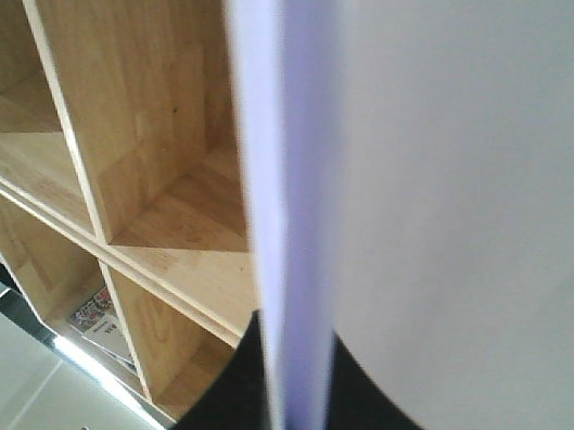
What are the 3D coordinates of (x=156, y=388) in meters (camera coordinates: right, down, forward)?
(-0.258, 0.344, 1.073)

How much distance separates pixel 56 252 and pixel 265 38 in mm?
1113

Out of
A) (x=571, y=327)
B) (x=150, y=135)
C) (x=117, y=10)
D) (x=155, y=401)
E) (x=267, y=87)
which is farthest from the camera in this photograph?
(x=155, y=401)

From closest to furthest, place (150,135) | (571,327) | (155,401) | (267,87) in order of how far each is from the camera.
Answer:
1. (267,87)
2. (571,327)
3. (150,135)
4. (155,401)

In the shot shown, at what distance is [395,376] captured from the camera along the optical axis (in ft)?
1.051

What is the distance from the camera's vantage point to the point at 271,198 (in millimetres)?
91

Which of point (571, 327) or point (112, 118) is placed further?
point (112, 118)

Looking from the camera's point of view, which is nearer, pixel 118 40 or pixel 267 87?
pixel 267 87

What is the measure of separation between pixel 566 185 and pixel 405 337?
0.138 m

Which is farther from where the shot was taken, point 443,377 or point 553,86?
point 443,377

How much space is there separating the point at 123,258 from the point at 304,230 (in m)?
0.610

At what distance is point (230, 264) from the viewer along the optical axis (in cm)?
66.8

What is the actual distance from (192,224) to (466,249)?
504mm

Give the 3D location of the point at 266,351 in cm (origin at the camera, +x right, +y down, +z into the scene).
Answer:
(-0.4, 2.5, 9.8)

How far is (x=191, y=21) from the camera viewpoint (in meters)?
0.595

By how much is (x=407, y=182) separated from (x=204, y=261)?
0.454 m

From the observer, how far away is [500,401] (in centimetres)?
30.1

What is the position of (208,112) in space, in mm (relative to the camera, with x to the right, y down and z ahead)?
(-105, -137, 720)

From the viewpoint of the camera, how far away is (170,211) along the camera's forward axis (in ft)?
2.311

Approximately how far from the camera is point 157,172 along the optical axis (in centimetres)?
68.4

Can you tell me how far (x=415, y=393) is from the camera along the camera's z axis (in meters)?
0.341

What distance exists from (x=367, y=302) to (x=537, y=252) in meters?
0.118

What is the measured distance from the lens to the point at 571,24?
19.7 cm
